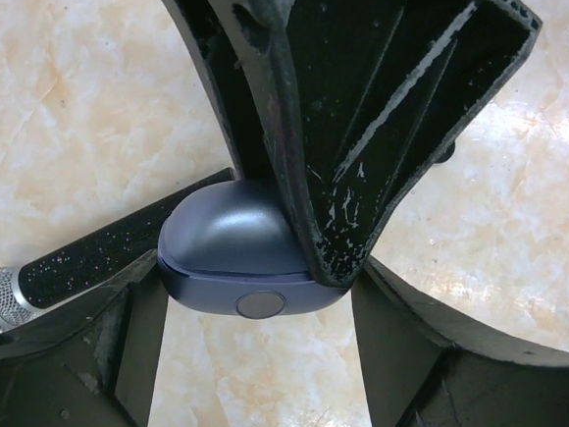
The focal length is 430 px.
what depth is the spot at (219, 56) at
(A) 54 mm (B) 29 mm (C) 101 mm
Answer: C
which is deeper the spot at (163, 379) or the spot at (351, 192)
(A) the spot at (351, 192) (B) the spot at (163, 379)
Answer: B
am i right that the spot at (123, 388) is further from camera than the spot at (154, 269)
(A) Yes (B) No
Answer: B
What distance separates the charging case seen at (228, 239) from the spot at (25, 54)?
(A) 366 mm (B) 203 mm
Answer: A
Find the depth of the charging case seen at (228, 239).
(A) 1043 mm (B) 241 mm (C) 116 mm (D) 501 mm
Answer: C
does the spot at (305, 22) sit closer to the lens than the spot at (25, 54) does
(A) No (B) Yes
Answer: B
